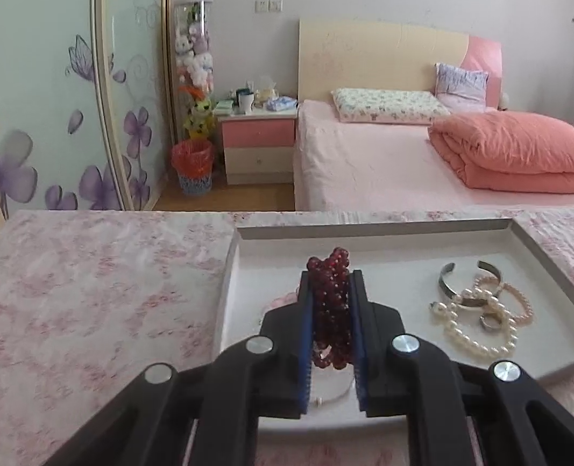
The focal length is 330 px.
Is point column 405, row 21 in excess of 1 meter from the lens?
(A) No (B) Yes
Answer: B
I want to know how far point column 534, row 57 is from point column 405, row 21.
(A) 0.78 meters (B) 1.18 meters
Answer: B
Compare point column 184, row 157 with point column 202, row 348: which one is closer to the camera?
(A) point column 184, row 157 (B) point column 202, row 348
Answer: B
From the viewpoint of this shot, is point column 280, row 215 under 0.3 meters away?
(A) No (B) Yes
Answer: A
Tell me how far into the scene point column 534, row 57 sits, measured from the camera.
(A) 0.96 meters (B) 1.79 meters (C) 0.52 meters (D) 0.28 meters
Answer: B
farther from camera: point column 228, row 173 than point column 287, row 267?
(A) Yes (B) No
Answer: A
